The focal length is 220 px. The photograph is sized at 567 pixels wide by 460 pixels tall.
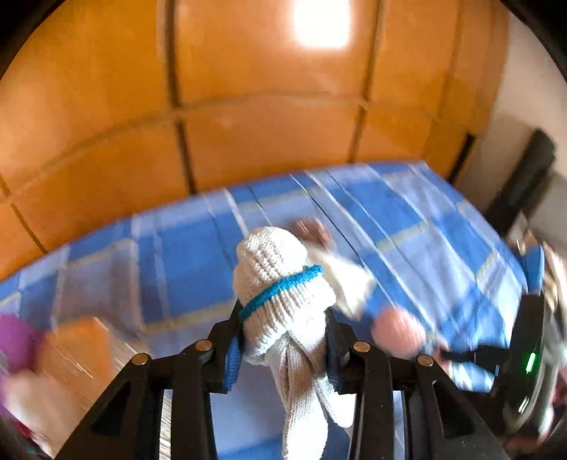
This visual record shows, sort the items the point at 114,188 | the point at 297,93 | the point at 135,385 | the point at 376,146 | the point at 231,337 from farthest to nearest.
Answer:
the point at 376,146, the point at 297,93, the point at 114,188, the point at 231,337, the point at 135,385

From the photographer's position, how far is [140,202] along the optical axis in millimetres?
338

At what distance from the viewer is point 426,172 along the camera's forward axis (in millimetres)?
538

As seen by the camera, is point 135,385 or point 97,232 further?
point 97,232

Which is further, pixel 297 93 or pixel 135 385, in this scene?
pixel 297 93

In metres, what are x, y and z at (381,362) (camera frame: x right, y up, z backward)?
(0.035, -0.041, -0.064)

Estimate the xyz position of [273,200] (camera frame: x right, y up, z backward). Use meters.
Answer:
(-0.014, 0.081, -0.371)

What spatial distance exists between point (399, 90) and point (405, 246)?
16.07 inches

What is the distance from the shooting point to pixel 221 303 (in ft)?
0.803

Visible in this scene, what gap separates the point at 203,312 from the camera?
0.769 ft

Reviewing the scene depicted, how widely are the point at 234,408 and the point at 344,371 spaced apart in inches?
6.57

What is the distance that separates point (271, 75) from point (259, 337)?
37.6cm

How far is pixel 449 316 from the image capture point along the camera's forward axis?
0.796 feet

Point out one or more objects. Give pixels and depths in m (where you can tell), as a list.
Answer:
- box (81, 350)
- clenched knit sock (280, 283): 0.089 m
- bed (177, 247): 0.289 m

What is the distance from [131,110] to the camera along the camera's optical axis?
21.7 centimetres

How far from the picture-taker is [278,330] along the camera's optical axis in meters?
0.080

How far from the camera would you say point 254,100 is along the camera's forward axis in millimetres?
305

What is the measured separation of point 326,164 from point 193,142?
307mm
